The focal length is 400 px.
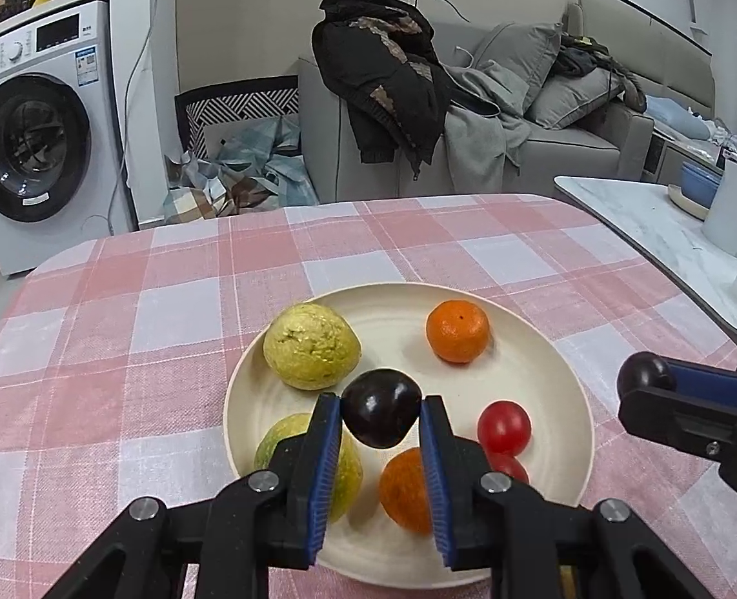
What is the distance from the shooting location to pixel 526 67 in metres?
1.210

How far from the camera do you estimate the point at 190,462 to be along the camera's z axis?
0.185 metres

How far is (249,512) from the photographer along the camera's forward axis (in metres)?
0.069

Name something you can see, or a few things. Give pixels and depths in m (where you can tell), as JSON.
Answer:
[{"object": "washing machine", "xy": [30, 150]}, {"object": "dark plum", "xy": [379, 408], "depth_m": 0.115}, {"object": "cream plate", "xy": [288, 395], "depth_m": 0.220}, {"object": "low white side table", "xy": [668, 247], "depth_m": 0.614}]

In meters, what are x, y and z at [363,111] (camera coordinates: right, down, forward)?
(-0.015, -0.454, 0.889)

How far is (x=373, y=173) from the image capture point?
1.025 metres

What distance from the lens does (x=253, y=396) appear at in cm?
20.7

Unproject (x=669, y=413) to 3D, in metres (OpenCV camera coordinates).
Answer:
(0.100, 0.038, 0.100)

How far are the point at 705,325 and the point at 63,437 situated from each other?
1.785ft

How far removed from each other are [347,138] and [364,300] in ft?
2.712

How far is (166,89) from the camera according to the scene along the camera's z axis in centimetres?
111.0

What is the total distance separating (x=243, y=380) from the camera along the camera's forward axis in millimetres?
206

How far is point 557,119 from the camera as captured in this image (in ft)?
4.276

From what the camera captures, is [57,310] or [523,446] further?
[57,310]

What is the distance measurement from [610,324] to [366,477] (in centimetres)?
23.9

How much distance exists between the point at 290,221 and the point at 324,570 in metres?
0.326

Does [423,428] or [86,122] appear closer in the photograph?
[423,428]
